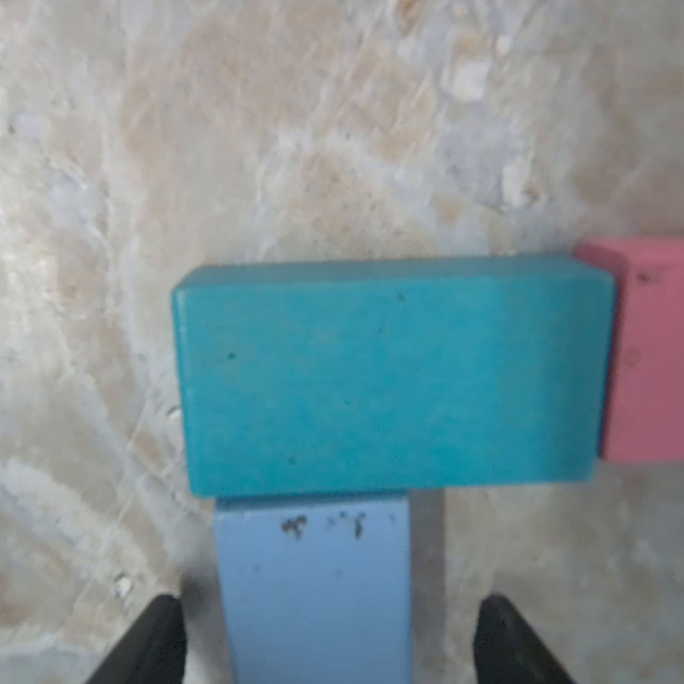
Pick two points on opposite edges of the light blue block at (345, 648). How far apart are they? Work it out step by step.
Physical size ≈ 2.8 cm
Edge pixels: (230, 652), (412, 647)
Size in pixels = √((412 - 230)² + (652 - 647)²) = 182 px
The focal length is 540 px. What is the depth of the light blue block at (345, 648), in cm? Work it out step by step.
Depth = focal length · physical size / size in pixels = 540 · 2.8 / 182 = 8.3 cm
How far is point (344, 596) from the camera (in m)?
0.082
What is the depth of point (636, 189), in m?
0.084
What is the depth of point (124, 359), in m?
0.088
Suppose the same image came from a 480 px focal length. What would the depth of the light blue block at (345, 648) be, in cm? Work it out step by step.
Depth = focal length · physical size / size in pixels = 480 · 2.8 / 182 = 7.4 cm
